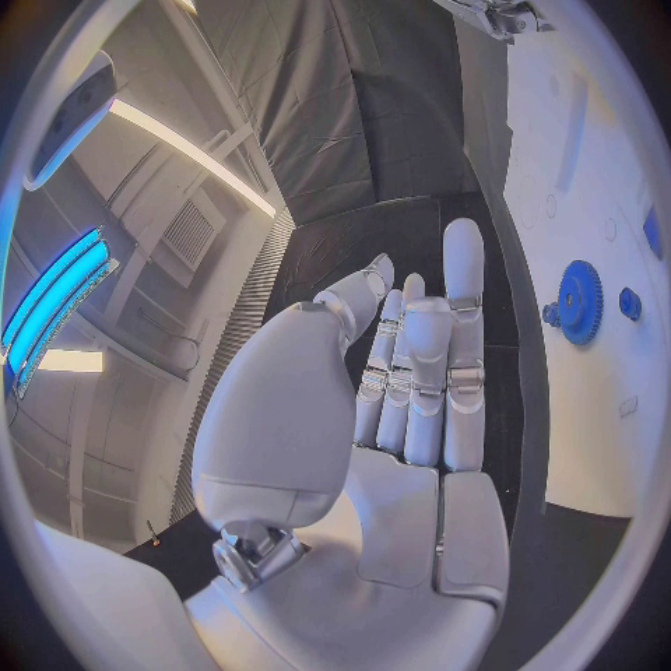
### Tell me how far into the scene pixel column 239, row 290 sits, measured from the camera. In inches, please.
76.1 inches.

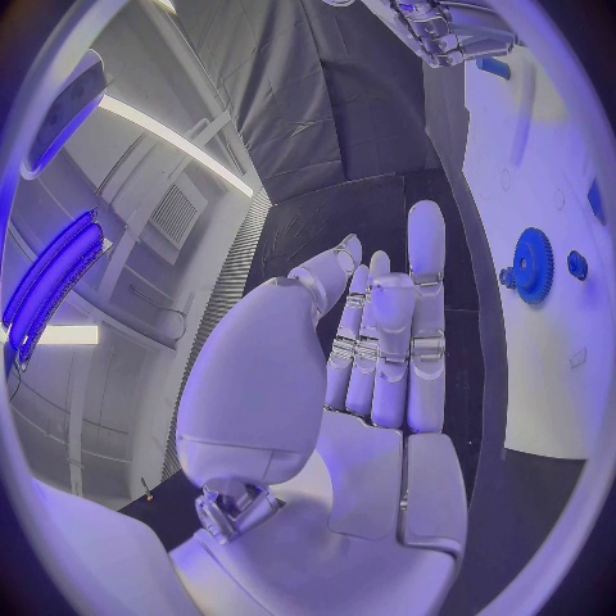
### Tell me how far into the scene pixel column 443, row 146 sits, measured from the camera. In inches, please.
10.8 inches.

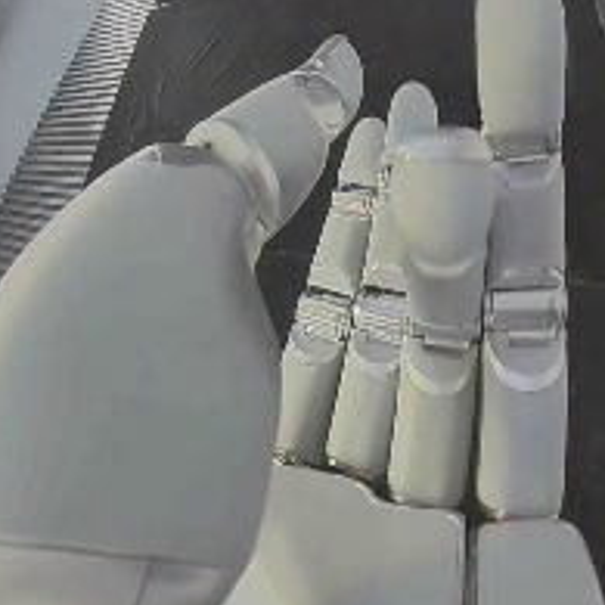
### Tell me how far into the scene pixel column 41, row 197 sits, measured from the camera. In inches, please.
55.9 inches.

